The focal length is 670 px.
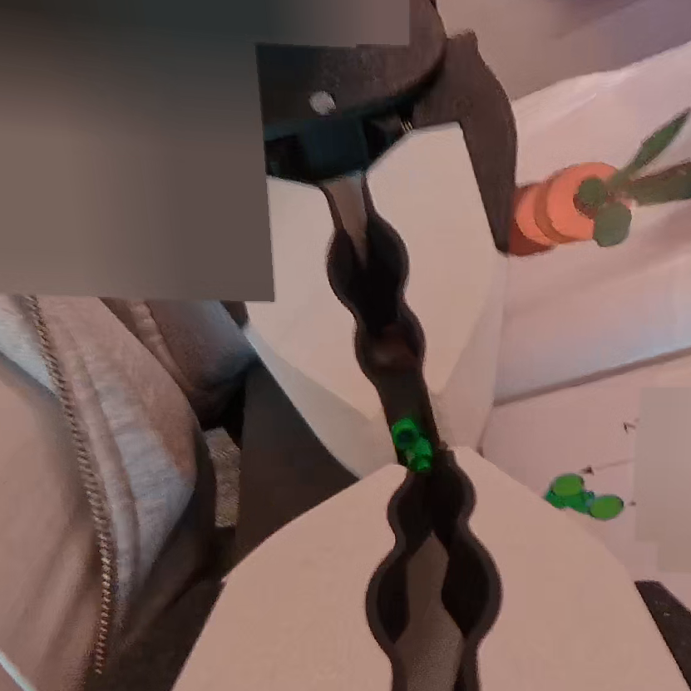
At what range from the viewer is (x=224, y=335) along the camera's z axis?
29.5cm

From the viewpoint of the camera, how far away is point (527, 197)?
12.20 inches

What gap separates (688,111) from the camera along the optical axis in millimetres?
307

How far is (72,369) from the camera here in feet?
0.720

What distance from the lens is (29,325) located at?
0.223 m

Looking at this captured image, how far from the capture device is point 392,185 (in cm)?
17.9
